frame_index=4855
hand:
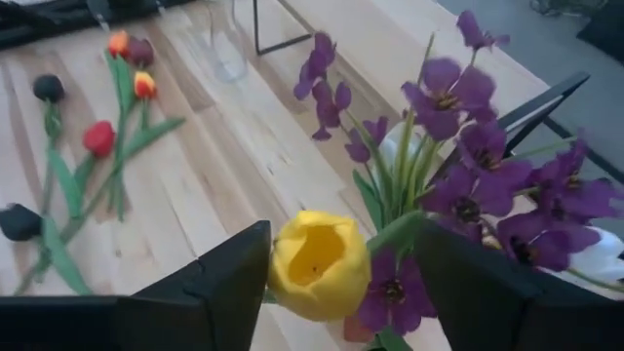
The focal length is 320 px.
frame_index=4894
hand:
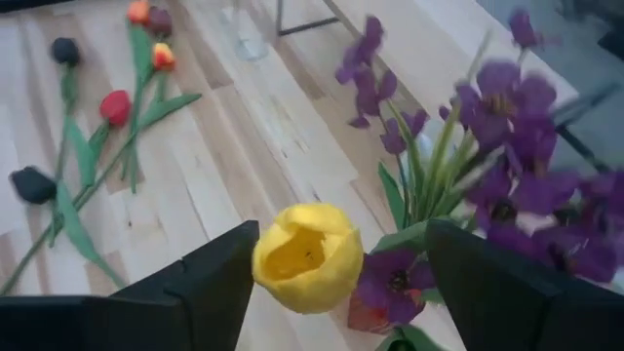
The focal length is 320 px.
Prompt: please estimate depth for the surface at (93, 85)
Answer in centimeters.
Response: ~47.1 centimetres.

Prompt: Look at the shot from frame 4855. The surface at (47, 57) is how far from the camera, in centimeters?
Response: ~53.9 centimetres.

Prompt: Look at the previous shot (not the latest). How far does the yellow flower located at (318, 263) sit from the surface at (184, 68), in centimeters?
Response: ~54.8 centimetres.

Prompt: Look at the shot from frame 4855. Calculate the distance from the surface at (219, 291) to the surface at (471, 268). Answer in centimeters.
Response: ~5.7 centimetres.

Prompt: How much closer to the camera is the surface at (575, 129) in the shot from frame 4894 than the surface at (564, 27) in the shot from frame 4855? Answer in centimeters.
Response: 49.8 centimetres.

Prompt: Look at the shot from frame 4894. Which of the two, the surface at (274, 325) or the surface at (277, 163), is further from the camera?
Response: The surface at (277, 163).

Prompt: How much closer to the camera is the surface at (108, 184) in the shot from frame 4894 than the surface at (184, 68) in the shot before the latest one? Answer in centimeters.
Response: 15.0 centimetres.

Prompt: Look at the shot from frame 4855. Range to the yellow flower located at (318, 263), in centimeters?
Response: ~10.1 centimetres.

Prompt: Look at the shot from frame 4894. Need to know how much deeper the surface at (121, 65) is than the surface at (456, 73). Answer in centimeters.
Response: ~13.6 centimetres.

